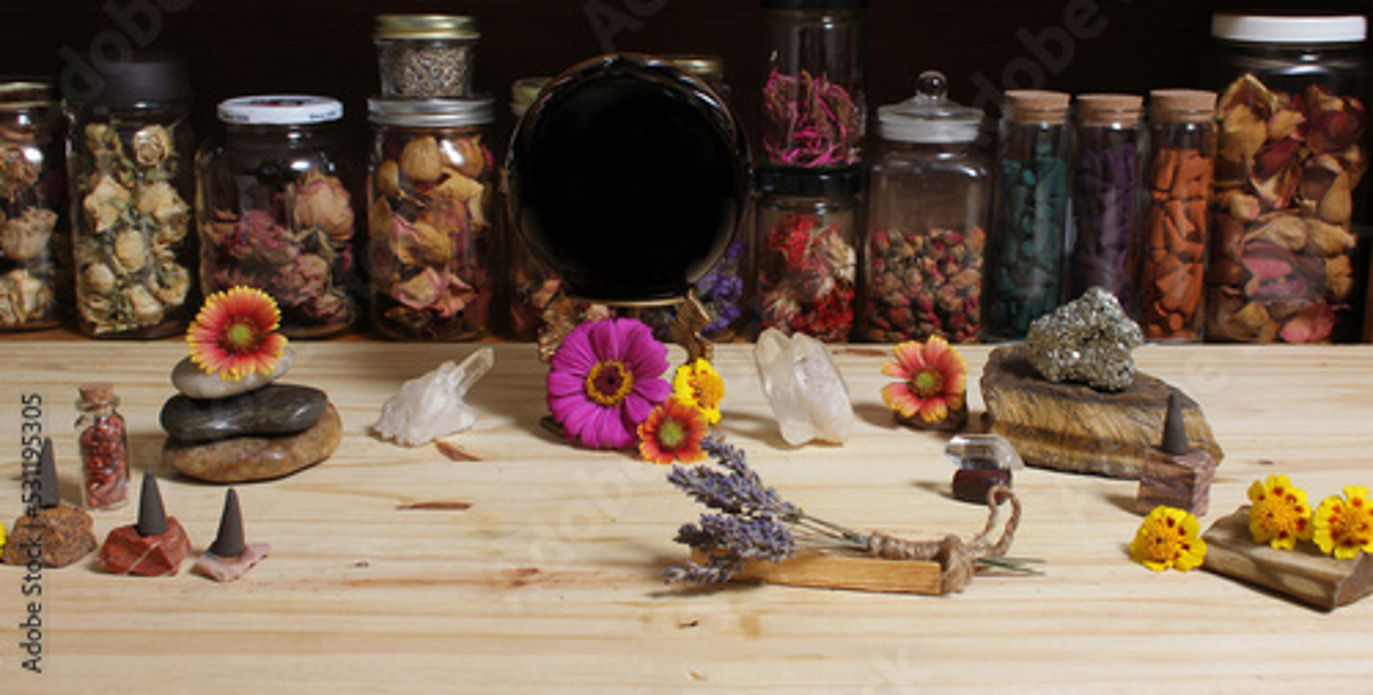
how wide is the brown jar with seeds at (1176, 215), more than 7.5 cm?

no

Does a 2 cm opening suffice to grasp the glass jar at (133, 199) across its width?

no

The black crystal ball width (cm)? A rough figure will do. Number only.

11

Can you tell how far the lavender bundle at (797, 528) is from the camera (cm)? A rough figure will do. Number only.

98

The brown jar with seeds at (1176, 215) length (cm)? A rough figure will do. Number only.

13

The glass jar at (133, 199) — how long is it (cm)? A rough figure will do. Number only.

14

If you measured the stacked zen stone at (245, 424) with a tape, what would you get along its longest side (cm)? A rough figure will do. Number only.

8

